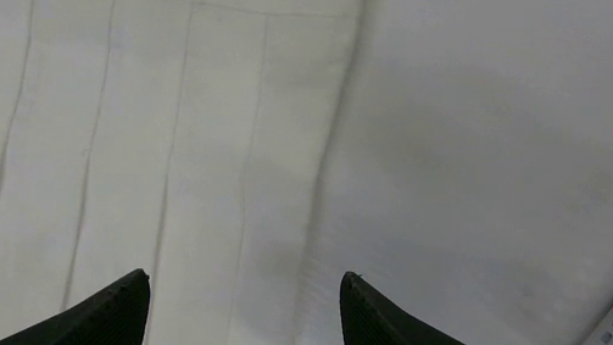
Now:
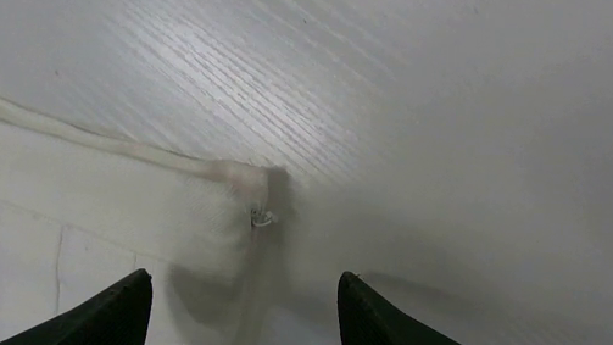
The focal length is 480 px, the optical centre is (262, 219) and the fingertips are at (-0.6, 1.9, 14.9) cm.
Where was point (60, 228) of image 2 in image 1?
[190, 7]
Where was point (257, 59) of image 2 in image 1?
out of view
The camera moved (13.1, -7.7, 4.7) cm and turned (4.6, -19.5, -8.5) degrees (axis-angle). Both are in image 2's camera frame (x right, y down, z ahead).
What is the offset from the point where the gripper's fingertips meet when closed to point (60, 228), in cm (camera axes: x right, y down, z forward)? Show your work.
Match in image 1: (190, 7)
Lens distortion: small
With the camera's turn undone = (190, 7) rotated by (-4.6, 19.5, 8.5) degrees = (383, 52)
Parallax in x = 383 - 60 = 323 px
Pixels from centre = 383 - 262 = 121 px
Depth = (focal length * move right - pixels from centre * move ahead) / parallax = (480 * 13.1 - 121 * 4.7) / 323 = (6288 - 568.7) / 323 = 5719.3 / 323 = 17.7 cm
Right of the camera = (x - centre x) * depth / focal length = (60 - 262) * 17.7 / 480 = -7.4 cm
Down from the camera = (y - centre y) * depth / focal length = (228 - 219) * 17.7 / 480 = 0.3 cm
From the fingertips = (right, down, depth) - fingertips = (-7.4, 0.3, 17.7) - (-0.6, 1.9, 14.9) = (-6.8, -1.6, 2.8) cm
Would closing now pinch that exact spot? no
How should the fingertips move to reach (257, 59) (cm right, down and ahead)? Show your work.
Match in image 1: out of view, so can't triangulate
Estimated depth: about 15.4 cm
Right of the camera = (x - centre x) * depth / focal length = (257 - 262) * 15.4 / 480 = -0.2 cm
Down from the camera = (y - centre y) * depth / focal length = (59 - 219) * 15.4 / 480 = -5.1 cm
From the fingertips = (right, down, depth) - fingertips = (-0.2, -5.1, 15.4) - (-0.6, 1.9, 14.9) = (0.4, -7.0, 0.5) cm
Would closing now pinch that exact spot? no
